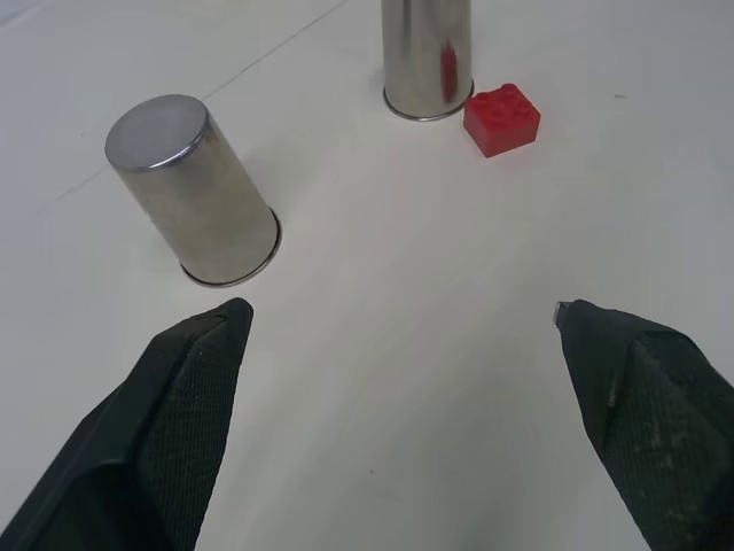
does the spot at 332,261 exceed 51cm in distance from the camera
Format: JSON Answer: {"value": false}
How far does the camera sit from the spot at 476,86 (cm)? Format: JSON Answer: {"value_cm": 28.8}
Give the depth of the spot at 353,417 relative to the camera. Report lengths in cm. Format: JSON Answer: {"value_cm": 19.5}
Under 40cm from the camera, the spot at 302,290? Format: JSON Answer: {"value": true}
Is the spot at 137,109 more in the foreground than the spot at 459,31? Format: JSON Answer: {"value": true}
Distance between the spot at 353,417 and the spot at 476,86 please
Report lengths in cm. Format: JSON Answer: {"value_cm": 21.8}
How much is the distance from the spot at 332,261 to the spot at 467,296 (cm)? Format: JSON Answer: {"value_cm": 7.4}
